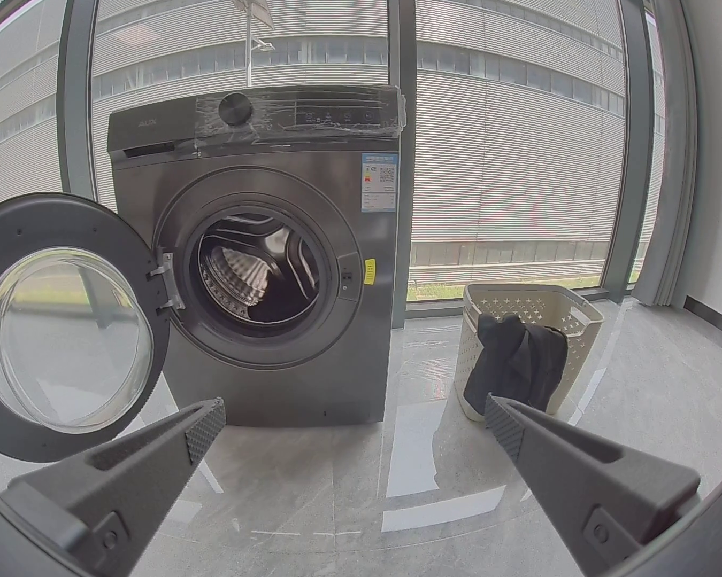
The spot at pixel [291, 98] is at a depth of forty-one centimetres.
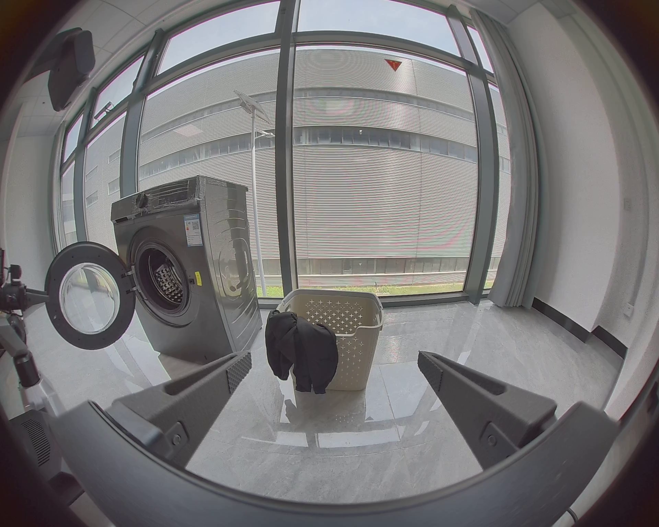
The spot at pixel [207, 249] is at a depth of fifty-four centimetres.
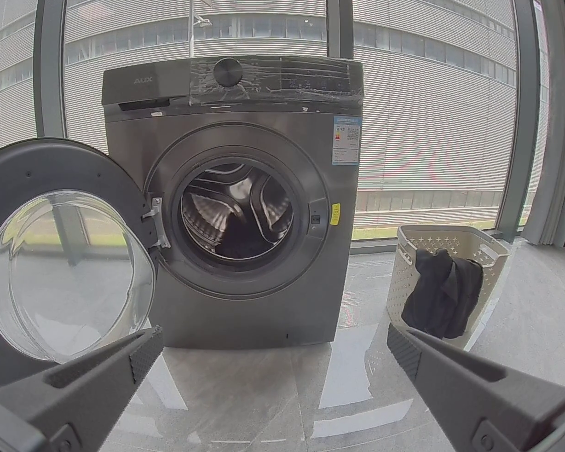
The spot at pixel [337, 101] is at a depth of forty-six centimetres.
